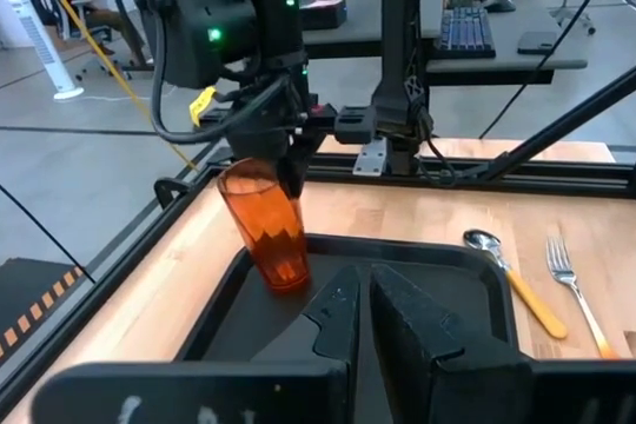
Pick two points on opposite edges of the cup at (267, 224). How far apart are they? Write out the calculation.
True span ≈ 7.3 cm
Edges: (242, 237), (299, 210)
Span in pixels = √((299 − 242)² + (237 − 210)²) = 63 px
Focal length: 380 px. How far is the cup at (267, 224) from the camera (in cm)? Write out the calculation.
Depth = focal length × true span / span in pixels = 380 × 7.3 / 63 = 44.0 cm
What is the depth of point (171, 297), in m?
0.511
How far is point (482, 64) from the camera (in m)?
0.896
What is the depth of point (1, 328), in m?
1.556
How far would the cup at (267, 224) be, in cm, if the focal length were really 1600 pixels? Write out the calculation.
Depth = focal length × true span / span in pixels = 1600 × 7.3 / 63 = 185.4 cm
